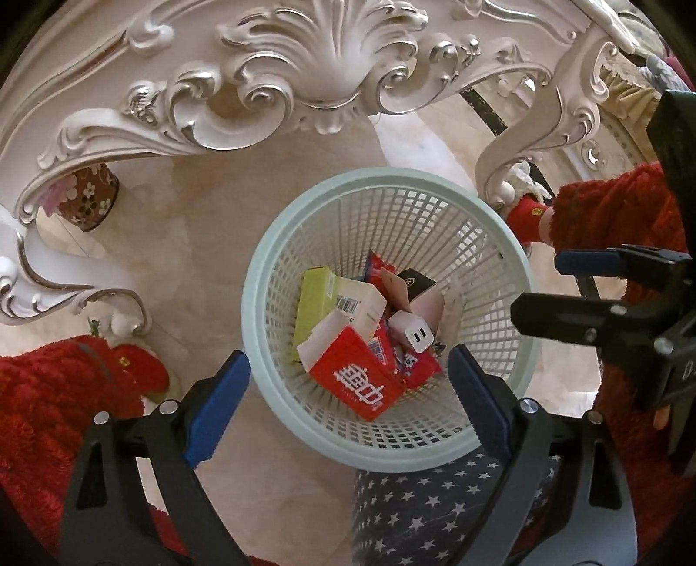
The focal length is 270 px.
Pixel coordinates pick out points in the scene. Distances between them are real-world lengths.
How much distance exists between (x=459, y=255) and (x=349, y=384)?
180mm

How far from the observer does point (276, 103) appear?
0.137 m

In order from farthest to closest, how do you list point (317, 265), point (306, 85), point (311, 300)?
point (317, 265)
point (311, 300)
point (306, 85)

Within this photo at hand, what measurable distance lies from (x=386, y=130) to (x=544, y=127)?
0.366m

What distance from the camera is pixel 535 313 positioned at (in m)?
0.085

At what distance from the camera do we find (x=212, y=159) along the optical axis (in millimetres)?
483

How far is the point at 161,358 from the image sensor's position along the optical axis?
1.219 ft

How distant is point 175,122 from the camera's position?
0.117 meters

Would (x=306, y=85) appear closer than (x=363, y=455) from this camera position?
Yes

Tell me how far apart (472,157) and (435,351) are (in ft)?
1.641

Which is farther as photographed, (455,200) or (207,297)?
(207,297)

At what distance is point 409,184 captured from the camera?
0.232 meters

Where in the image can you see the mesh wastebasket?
[387,314]

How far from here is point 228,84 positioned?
0.377ft

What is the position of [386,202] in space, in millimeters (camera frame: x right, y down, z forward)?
(39, -79, 255)

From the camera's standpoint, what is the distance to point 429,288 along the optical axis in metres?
0.298

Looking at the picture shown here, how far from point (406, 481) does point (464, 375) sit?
0.130 meters

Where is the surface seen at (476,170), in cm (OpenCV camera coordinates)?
(24.2, -21.1, 43.1)

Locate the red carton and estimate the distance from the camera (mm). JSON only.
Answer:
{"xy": [355, 375], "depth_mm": 204}
